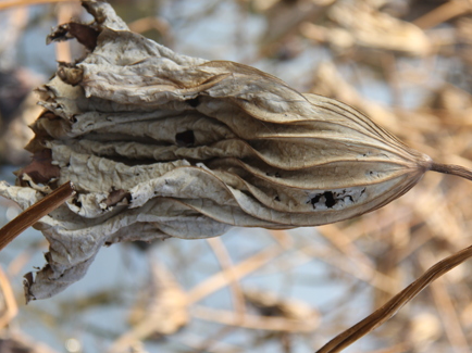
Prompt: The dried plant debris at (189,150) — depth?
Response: approx. 36.2 centimetres

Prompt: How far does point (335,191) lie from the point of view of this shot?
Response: approx. 35.1 centimetres

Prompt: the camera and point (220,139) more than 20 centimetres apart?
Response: yes

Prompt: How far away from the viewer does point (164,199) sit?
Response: approx. 35.2 centimetres

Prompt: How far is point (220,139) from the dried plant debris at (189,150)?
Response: approx. 1.5 centimetres

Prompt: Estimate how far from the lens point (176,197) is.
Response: approx. 35.0 centimetres

